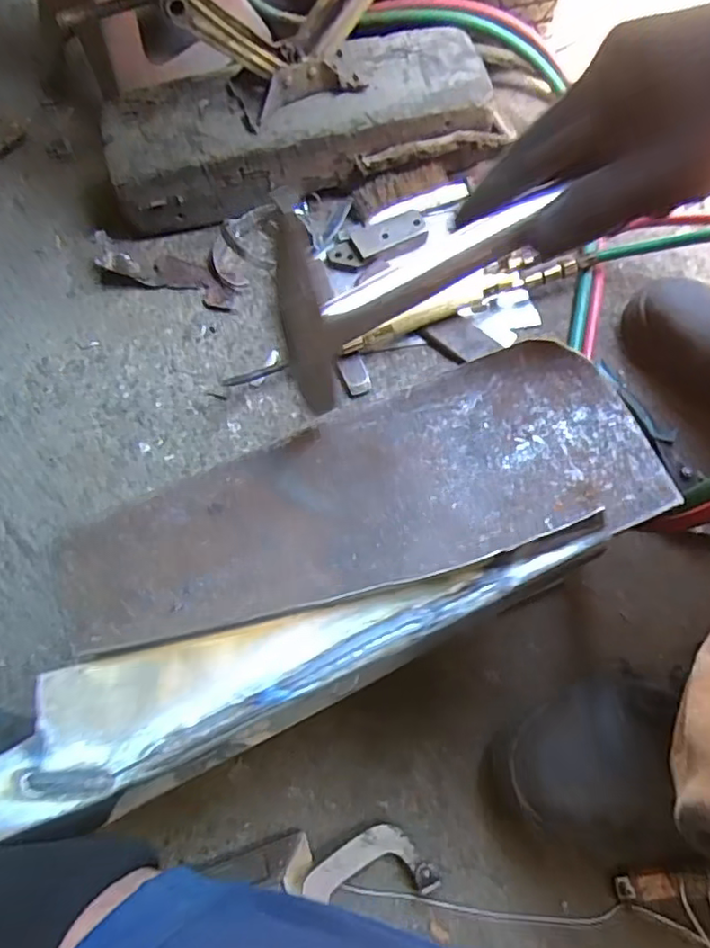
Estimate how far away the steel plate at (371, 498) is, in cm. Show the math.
Edges: (62, 569), (640, 427)
Actual span ≈ 32.2 cm
Span in the image = √((640 − 62)² + (569 − 427)²) = 595 px
Focal length ≈ 600 px
Depth = focal length × actual span ÷ span in the image = 600 × 32.2 ÷ 595 = 32.5 cm
